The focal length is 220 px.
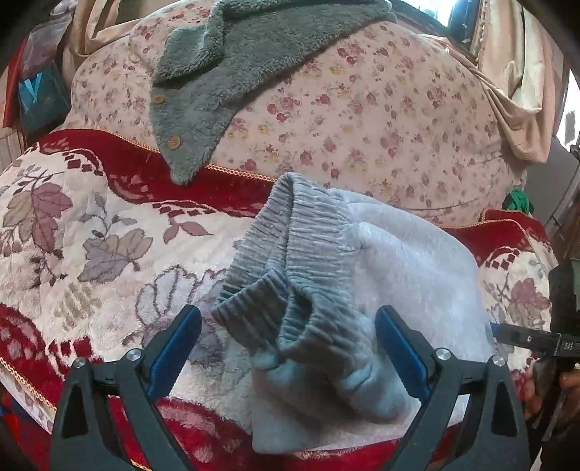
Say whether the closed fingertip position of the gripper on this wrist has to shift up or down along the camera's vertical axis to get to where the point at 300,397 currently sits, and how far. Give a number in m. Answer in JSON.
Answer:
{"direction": "down", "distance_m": 0.052}

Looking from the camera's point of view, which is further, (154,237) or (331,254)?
(154,237)

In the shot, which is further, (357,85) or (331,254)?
(357,85)

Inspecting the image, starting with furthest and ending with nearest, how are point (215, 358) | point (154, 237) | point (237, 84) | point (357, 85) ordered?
1. point (357, 85)
2. point (237, 84)
3. point (154, 237)
4. point (215, 358)

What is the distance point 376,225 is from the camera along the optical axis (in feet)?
0.531

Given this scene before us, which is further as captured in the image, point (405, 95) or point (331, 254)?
point (405, 95)

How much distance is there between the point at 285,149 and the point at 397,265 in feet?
1.173

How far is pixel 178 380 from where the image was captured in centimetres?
15.6

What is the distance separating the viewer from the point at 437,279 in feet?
0.480

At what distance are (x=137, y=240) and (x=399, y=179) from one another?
21.07 inches

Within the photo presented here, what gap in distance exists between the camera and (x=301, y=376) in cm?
10.7

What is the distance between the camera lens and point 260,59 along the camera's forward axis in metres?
0.331

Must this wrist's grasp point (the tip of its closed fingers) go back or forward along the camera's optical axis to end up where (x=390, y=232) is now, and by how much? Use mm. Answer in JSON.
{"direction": "forward", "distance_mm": 35}

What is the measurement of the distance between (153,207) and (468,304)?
479 mm

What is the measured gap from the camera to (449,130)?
440 mm

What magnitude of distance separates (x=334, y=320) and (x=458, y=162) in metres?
0.674

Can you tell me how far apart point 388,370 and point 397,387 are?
0.042 feet

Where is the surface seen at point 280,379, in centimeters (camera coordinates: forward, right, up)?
(10.9, -0.4, -7.7)

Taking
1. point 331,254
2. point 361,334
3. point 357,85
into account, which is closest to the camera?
point 361,334

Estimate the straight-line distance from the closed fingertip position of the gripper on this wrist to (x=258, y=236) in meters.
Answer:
0.045

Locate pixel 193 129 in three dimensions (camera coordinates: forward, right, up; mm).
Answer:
(364, -184, 220)

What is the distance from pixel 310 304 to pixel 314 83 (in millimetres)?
475

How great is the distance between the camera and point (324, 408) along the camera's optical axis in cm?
10.1

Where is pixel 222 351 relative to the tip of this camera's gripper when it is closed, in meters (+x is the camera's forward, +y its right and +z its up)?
(0.057, -0.063, -0.068)

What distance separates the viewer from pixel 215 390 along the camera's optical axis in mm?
161

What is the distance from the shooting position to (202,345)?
18.4 centimetres

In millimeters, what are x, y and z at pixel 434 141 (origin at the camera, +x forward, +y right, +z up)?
(452, 387, 269)
